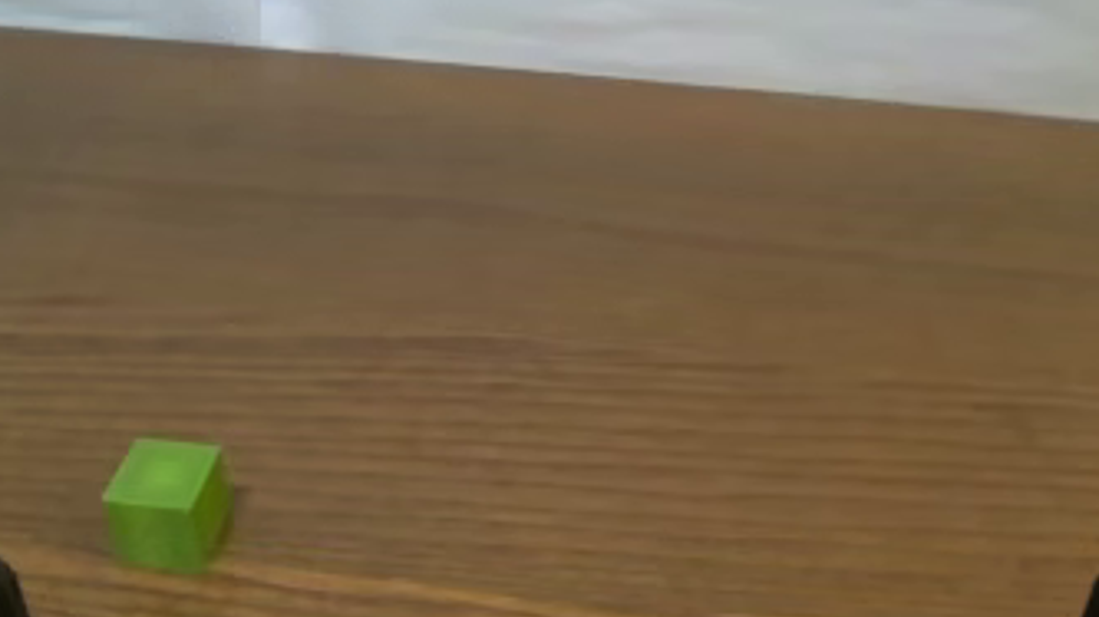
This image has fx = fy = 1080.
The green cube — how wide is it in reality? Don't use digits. Thirty-five millimetres
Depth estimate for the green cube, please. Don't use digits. Three hundred ten millimetres
